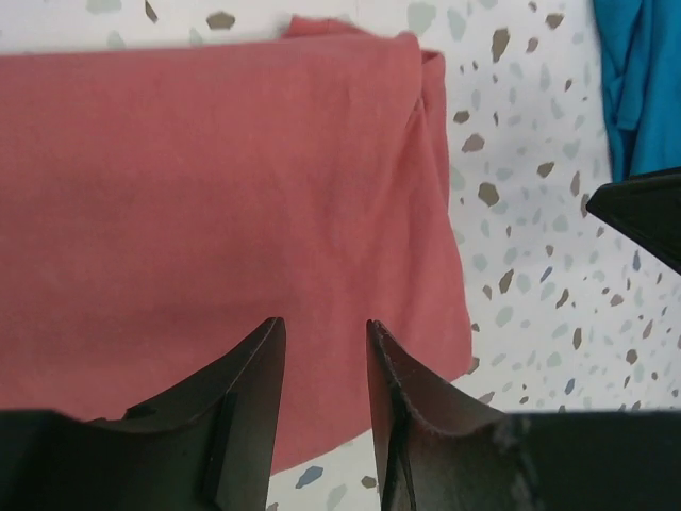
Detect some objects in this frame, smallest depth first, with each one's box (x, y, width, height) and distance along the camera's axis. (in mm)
1. red cloth: [0, 18, 470, 454]; 174 mm
2. blue cloth: [594, 0, 87, 182]; 313 mm

